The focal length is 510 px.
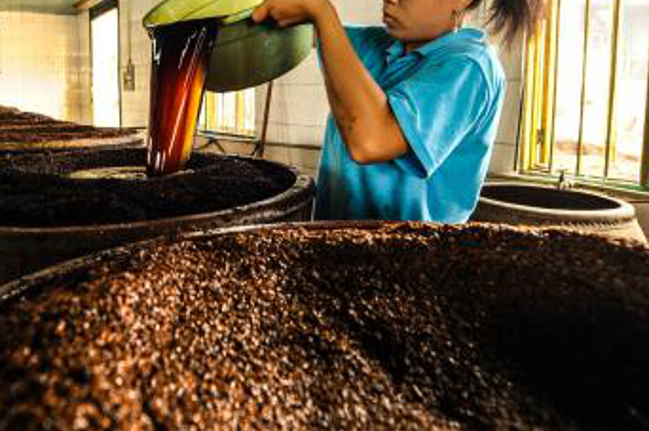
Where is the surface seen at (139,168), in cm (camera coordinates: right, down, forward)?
(-76, -19, 197)

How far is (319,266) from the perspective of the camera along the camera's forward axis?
745mm

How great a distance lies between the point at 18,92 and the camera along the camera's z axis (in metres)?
8.47

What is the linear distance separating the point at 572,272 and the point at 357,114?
467mm

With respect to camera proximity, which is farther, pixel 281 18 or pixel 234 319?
pixel 281 18

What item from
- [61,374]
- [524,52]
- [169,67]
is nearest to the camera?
[61,374]

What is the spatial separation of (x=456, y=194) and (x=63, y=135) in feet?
6.73

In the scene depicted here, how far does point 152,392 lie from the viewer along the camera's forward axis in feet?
1.64

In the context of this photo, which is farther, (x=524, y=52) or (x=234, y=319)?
(x=524, y=52)

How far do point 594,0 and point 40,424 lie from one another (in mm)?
3167

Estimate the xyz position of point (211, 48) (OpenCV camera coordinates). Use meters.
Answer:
(-0.33, -0.48, 1.38)

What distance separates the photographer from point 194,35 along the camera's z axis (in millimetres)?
1345

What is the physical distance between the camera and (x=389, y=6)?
126 cm

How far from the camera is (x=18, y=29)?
822cm

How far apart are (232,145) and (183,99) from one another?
359 cm

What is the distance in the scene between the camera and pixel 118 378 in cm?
47

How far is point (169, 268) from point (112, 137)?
2072 mm

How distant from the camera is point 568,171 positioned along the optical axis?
2.84 m

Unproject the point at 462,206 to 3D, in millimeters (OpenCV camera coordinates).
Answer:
(313, -34, 1341)

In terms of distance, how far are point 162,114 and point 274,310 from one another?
1002mm

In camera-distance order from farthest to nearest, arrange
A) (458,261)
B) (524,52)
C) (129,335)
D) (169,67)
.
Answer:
(524,52)
(169,67)
(458,261)
(129,335)

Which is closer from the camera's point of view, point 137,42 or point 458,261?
point 458,261

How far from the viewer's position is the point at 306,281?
73cm
